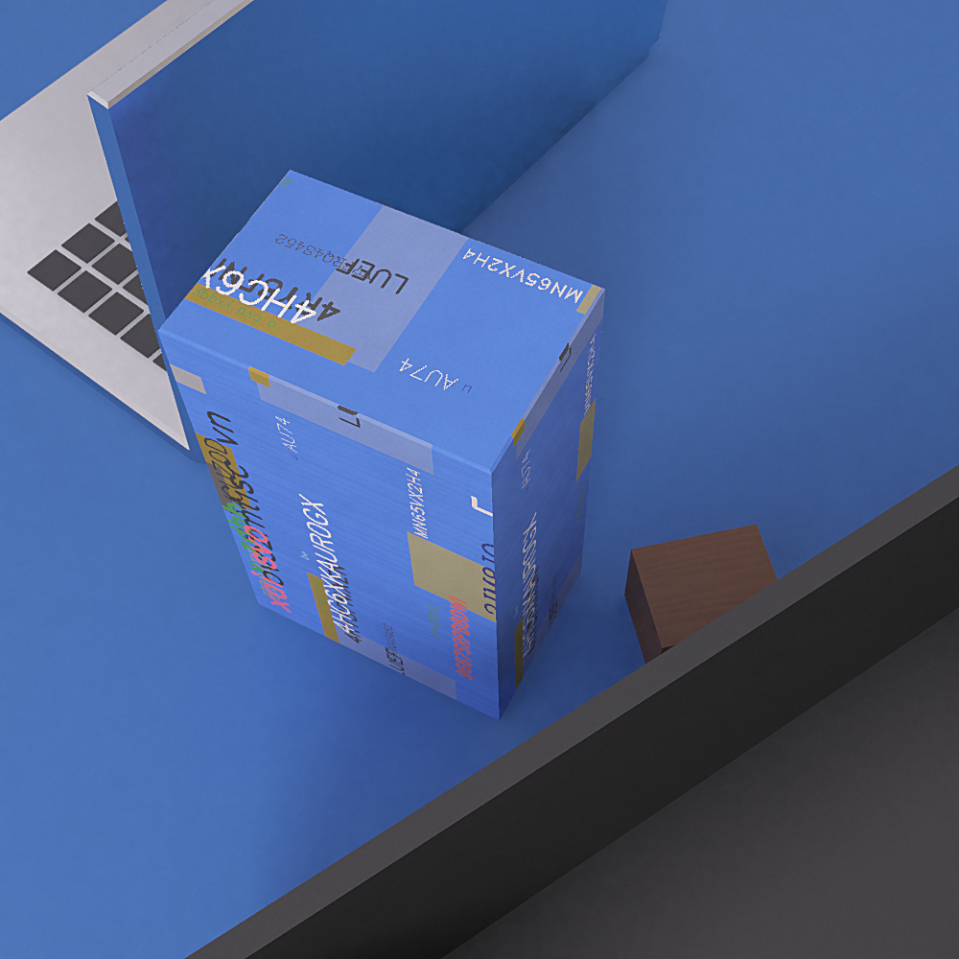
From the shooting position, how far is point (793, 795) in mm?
433

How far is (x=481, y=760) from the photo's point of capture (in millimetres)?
445

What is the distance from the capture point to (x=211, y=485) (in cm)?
50.6

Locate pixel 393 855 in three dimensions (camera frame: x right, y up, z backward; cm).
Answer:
(-2.0, -8.8, -30.8)

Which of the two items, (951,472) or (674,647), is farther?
(951,472)

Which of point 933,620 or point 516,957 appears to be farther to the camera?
point 933,620

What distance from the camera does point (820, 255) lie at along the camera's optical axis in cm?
56.0

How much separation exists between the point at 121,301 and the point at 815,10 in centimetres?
36.5

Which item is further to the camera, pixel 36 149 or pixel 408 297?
pixel 36 149

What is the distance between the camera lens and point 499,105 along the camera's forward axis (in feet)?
1.721

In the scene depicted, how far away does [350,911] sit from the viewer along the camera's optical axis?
31.6 centimetres

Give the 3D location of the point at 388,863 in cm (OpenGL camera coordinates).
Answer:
(-2.1, -9.0, -30.7)

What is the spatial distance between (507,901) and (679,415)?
205 millimetres

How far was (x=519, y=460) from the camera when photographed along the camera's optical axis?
0.336 m

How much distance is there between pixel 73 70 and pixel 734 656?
44.4cm

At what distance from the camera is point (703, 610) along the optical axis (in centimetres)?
43.5

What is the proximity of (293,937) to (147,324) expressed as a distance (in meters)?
0.298
